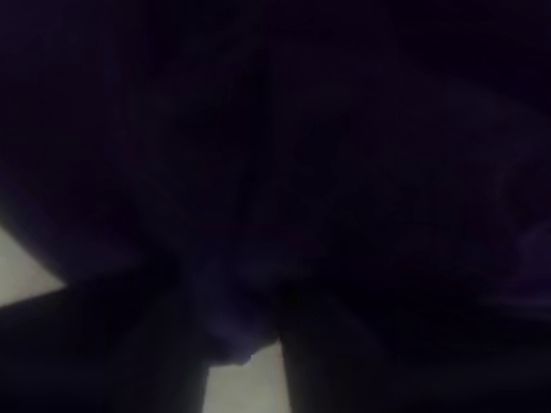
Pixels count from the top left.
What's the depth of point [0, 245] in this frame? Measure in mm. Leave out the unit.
144
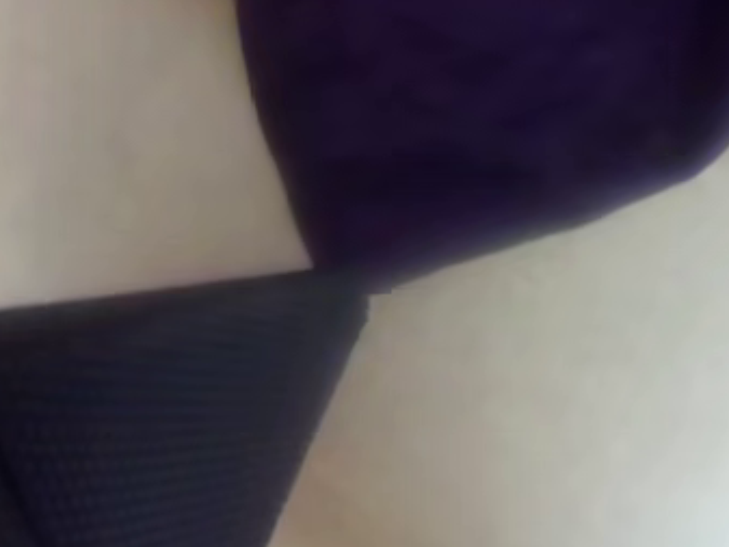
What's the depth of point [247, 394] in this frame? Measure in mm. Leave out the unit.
87
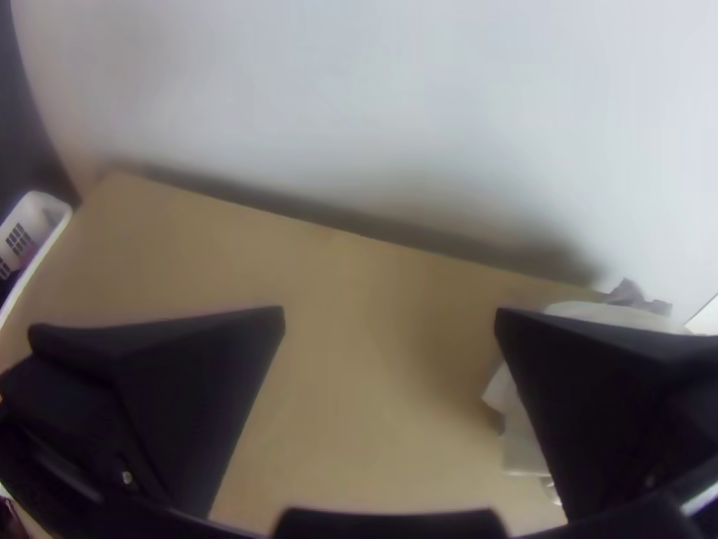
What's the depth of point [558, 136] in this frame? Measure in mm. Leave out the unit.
409
